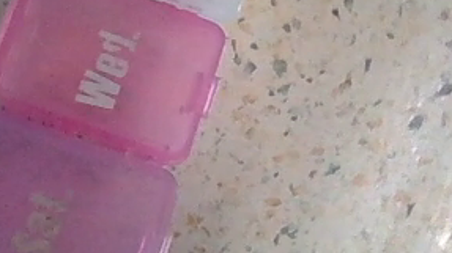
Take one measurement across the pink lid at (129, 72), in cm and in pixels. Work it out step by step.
Real size: about 4.0 cm
Endpoints: (3, 25), (208, 102)
Size in the image = sqrt((208 - 3)^2 + (102 - 25)^2) = 219 px
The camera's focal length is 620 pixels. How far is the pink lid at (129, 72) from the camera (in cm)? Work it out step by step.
Depth = focal length * real size / size in the image = 620 * 4.0 / 219 = 11.3 cm
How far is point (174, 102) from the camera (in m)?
0.11
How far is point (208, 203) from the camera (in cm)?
13.4
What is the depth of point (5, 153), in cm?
10.7
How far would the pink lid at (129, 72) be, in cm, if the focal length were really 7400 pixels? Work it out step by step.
Depth = focal length * real size / size in the image = 7400 * 4.0 / 219 = 135.2 cm
